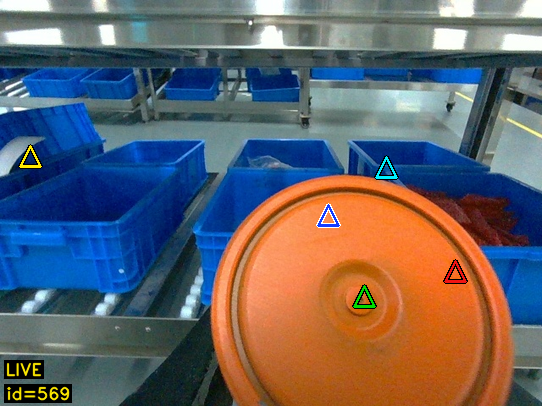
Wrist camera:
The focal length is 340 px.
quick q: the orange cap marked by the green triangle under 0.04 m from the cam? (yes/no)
No.
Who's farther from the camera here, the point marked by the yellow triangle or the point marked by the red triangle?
point marked by the yellow triangle
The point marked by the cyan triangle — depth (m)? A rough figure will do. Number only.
1.01
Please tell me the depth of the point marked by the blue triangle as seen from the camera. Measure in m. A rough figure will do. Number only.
0.07
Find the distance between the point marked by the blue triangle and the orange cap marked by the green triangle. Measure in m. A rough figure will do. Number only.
0.02
